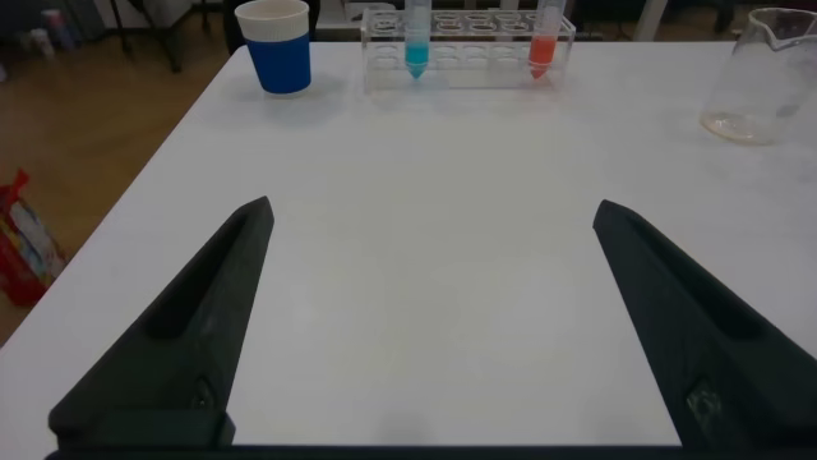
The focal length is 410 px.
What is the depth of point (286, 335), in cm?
25.9
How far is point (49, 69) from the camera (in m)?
2.309
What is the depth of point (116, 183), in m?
1.548
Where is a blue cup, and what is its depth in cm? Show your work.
Pixel: (273, 19)
Edges: (249, 48), (308, 46)
Span in the image = √((308 - 249)² + (48 - 46)²) = 59 px
Actual span ≈ 6.3 cm
Depth = focal length · actual span / span in the image = 410 · 6.3 / 59 = 43.8 cm
